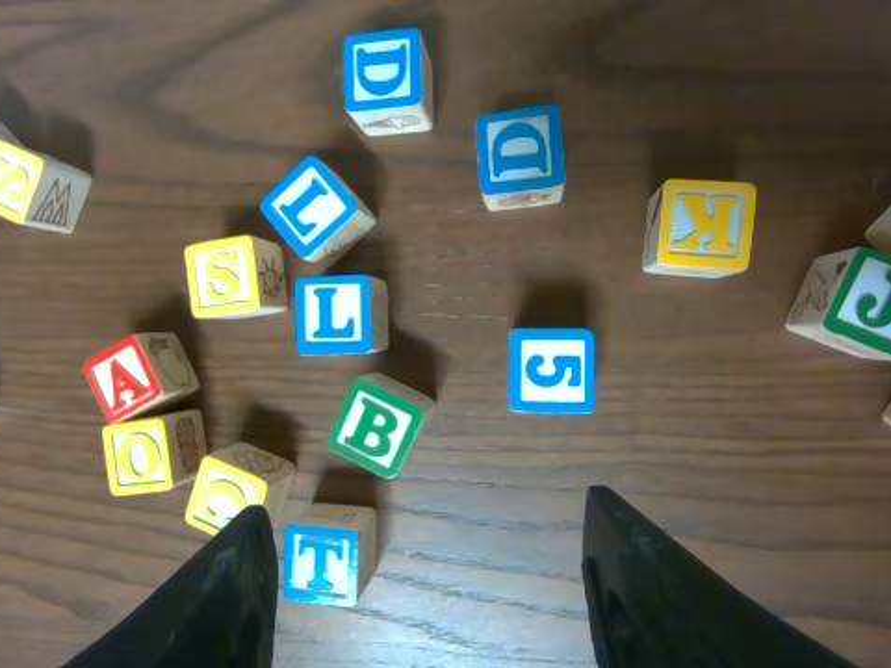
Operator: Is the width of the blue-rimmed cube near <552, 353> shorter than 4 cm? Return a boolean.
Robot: True
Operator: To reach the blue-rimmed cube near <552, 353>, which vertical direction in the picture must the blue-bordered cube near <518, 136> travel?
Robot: down
